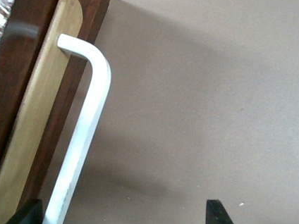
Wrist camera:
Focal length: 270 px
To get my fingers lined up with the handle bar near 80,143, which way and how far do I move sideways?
Left by 0.8 inches
